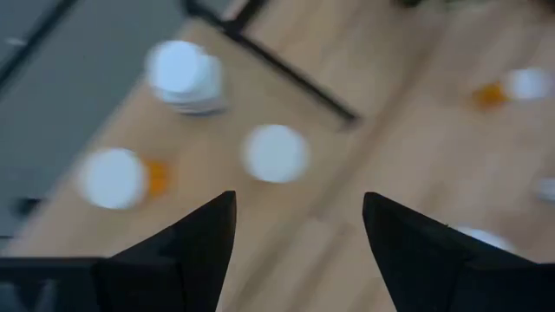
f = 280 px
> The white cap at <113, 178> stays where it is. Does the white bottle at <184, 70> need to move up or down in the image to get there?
down
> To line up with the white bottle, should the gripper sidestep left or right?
left
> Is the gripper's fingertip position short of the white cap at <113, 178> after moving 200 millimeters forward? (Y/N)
N
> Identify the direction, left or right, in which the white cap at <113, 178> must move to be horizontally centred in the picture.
right
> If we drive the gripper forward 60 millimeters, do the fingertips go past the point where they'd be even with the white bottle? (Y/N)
N
